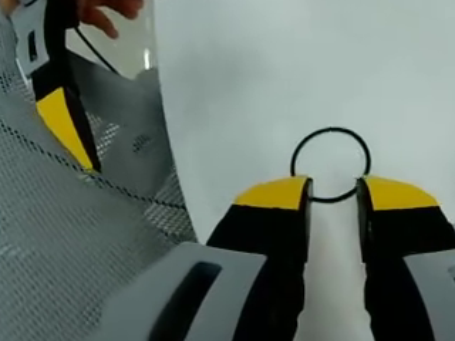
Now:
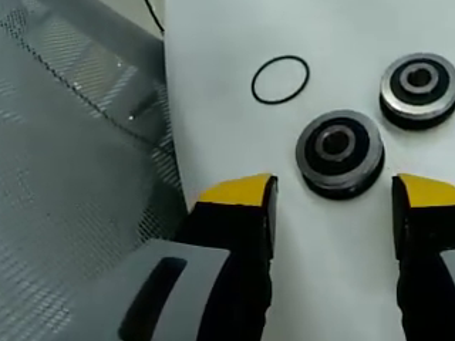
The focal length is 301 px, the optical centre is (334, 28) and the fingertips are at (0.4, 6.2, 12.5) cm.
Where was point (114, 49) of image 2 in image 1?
[92, 110]
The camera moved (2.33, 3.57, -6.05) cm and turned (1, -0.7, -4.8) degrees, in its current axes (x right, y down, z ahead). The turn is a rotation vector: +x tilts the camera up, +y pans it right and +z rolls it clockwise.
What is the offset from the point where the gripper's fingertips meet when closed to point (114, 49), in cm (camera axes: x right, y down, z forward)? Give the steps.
Same point in image 1: (92, 110)
Lens distortion: too large to triangulate
Depth by eye ≈ 24.2 cm
Right of the camera ≈ -22.0 cm
Down from the camera ≈ 2.1 cm
From the fingertips = (right, down, depth) - fingertips = (-22.0, 2.1, 24.2) - (0.4, 6.2, 12.5) = (-22.4, -4.1, 11.7) cm
Between the fingers? no
